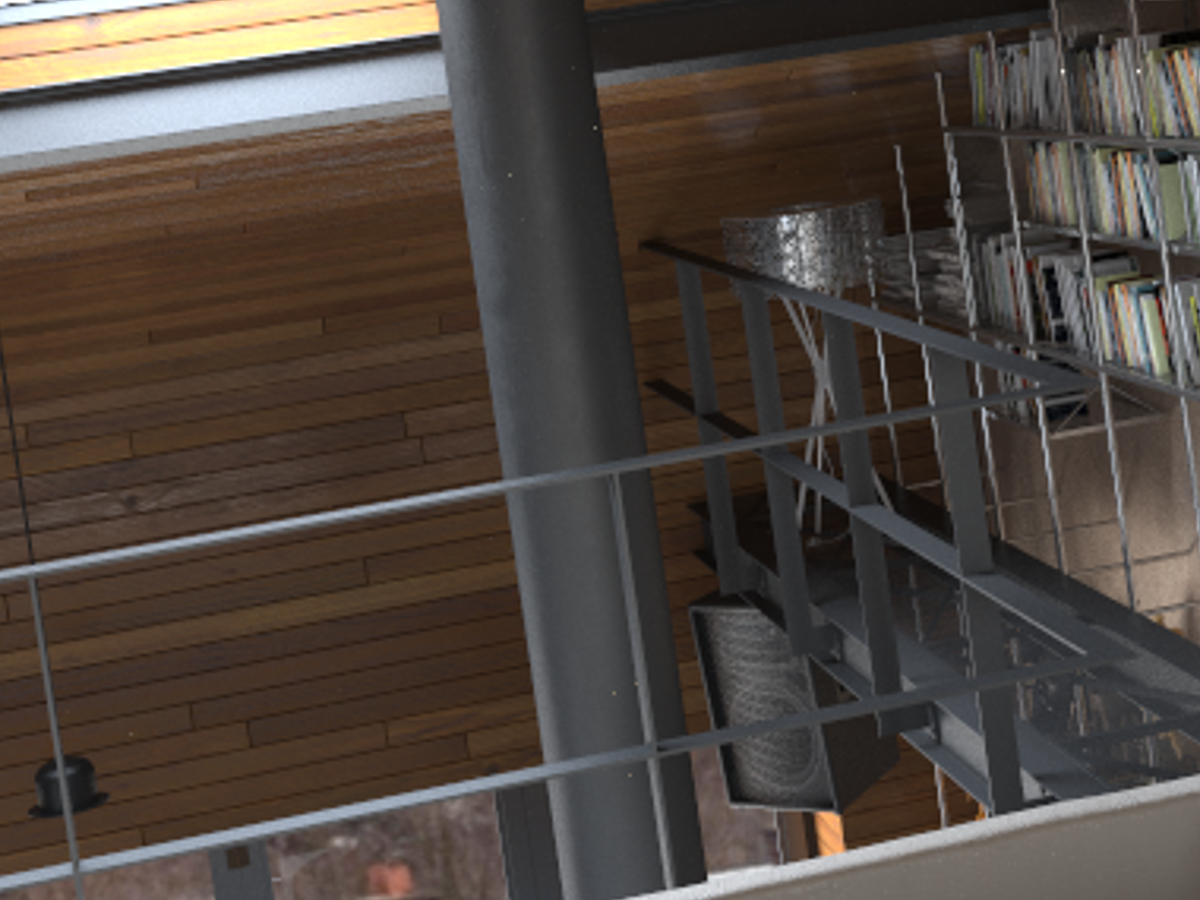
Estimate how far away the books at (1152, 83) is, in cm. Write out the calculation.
Edge pixels: (1156, 42), (1157, 137)
Physical size ≈ 22.2 cm
Size in the image = √((1157 - 1156)² + (137 - 42)²) = 95 px
Focal length ≈ 2800 px
Depth = focal length · physical size / size in the image = 2800 · 22.2 / 95 = 654.3 cm
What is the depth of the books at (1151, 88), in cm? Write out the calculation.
Edge pixels: (1158, 45), (1148, 135)
Physical size ≈ 21.6 cm
Size in the image = √((1158 - 1148)² + (135 - 45)²) = 91 px
Depth = focal length · physical size / size in the image = 2800 · 21.6 / 91 = 664.6 cm
